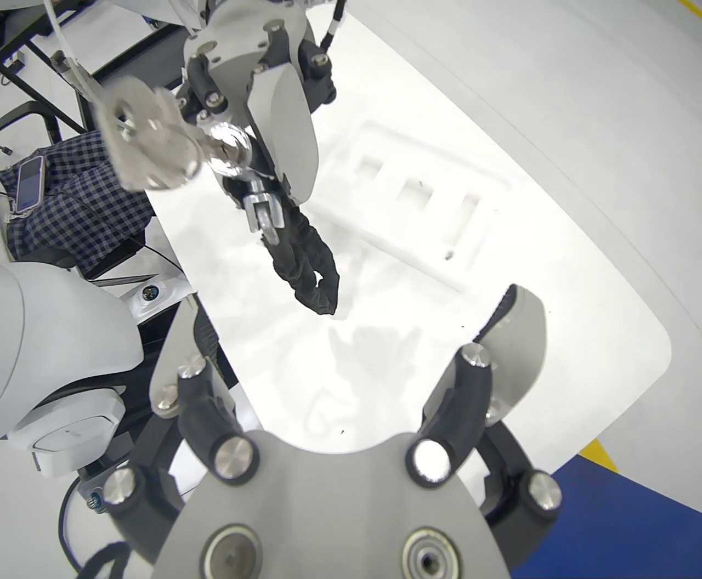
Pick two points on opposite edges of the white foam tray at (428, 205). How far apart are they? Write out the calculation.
Real span ≈ 29.2 cm
Edge pixels: (331, 154), (487, 234)
Span in the image = √((487 − 331)² + (234 − 154)²) = 175 px
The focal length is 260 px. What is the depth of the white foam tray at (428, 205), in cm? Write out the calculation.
Distance from the camera = focal length × real span ÷ span in the image = 260 × 29.2 ÷ 175 = 43.4 cm
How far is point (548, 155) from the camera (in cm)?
107.8
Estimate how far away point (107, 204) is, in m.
0.60
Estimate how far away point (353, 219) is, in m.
0.42
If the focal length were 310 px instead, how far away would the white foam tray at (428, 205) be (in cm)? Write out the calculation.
Distance from the camera = focal length × real span ÷ span in the image = 310 × 29.2 ÷ 175 = 51.7 cm
